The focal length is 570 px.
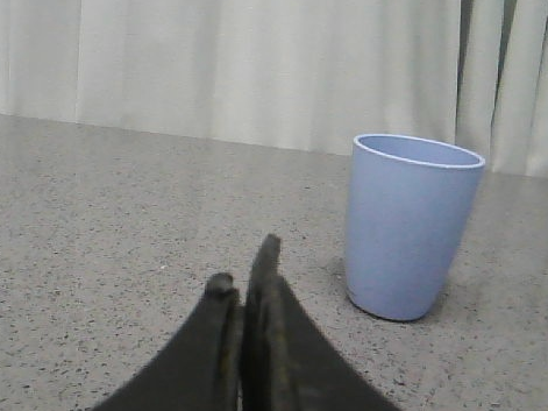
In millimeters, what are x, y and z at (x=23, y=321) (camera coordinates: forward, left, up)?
(306, 134, -62)

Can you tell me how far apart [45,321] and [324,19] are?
563 mm

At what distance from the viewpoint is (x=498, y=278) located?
456 millimetres

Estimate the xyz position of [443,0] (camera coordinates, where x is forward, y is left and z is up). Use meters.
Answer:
(0.736, -0.218, 0.263)

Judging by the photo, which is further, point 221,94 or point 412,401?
point 221,94

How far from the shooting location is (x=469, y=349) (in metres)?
0.345

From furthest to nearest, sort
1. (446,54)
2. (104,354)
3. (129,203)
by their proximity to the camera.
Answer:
(446,54) → (129,203) → (104,354)

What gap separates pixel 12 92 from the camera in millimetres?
752

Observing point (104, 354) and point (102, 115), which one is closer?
point (104, 354)

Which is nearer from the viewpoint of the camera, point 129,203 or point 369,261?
point 369,261

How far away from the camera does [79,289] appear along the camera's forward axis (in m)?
0.348

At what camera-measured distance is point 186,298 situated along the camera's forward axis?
354 millimetres

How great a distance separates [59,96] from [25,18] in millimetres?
106

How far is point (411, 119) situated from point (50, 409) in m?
0.651

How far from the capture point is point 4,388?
256 mm

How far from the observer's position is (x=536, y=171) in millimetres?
836

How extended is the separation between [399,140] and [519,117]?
0.495m

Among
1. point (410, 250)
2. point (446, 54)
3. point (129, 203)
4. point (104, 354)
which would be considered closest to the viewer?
point (104, 354)

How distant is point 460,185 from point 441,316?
0.332ft

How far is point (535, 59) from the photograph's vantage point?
0.783m

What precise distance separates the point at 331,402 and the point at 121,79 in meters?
0.737

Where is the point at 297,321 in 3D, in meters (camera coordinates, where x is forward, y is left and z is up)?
(0.098, -0.004, -0.020)

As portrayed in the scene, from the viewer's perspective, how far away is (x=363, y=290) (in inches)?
14.34
